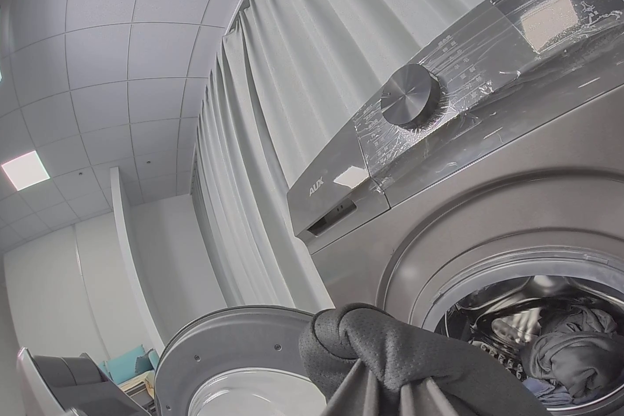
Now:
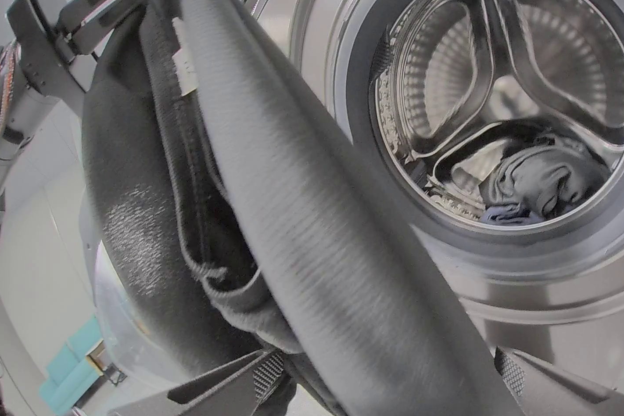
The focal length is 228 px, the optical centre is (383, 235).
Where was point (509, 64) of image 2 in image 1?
hidden
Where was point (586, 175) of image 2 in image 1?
[608, 374]
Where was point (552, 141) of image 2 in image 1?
[581, 313]
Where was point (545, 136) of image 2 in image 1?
[576, 306]
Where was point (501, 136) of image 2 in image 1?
[538, 305]
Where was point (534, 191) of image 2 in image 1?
[568, 381]
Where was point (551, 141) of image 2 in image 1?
[581, 313]
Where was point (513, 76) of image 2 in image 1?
hidden
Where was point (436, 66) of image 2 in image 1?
hidden
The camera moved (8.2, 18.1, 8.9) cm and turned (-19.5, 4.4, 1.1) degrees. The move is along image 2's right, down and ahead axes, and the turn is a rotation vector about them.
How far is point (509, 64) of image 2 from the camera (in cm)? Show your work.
Same point in image 1: hidden, so can't triangulate
Depth by eye ~ 30.7 cm
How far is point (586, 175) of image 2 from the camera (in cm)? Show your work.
Same point in image 1: (608, 374)
Lens distortion: too large to triangulate
Depth by eye ~ 20.6 cm
